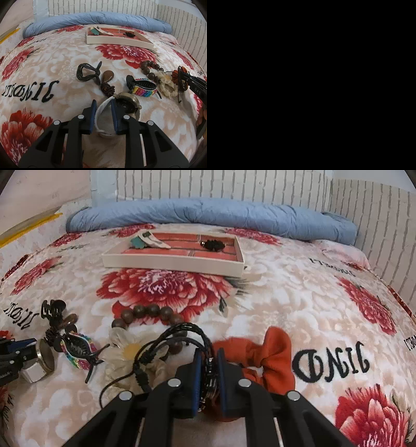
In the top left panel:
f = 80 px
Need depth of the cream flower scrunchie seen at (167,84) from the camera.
15.3 centimetres
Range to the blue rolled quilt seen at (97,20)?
63.2 centimetres
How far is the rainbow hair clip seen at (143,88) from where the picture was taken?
13.8 centimetres
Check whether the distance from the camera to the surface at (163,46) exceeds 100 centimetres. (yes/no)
No
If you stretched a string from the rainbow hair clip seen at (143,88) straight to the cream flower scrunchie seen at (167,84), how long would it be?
8.4 centimetres
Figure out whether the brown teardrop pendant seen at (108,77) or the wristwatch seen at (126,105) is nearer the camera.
The wristwatch
